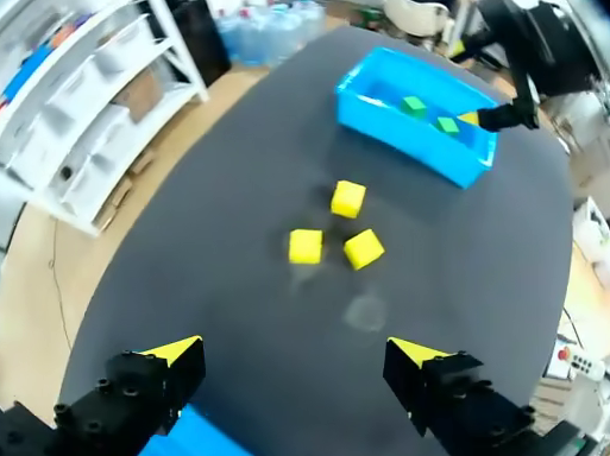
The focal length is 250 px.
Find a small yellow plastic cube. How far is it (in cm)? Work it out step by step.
Position in the image: (303, 239)
Edges: (306, 229), (306, 263)
Apparent span = 263 - 229 = 34 px
True span ~ 3.6 cm
Distance from the camera = focal length * true span / apparent span = 250 * 3.6 / 34 = 26.5 cm
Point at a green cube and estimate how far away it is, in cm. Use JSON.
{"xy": [413, 105], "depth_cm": 30.3}
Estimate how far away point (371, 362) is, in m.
0.255
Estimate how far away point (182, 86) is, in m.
1.234
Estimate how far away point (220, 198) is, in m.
0.330
